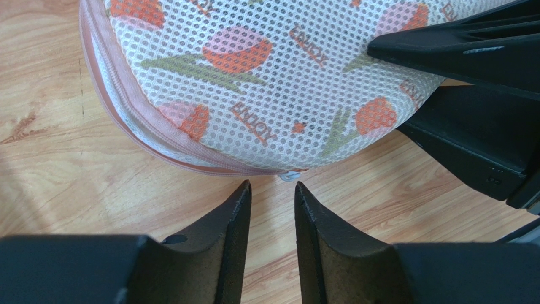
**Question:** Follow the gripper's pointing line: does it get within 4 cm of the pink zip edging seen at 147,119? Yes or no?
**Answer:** no

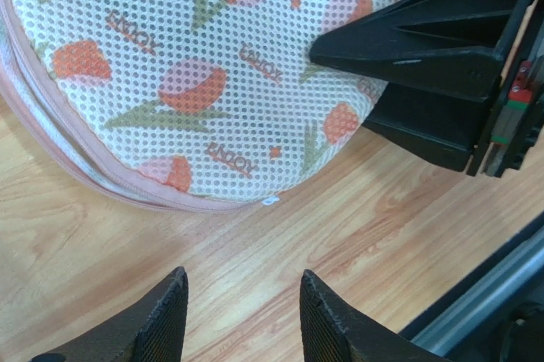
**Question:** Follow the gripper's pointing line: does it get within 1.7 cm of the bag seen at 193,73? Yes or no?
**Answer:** no

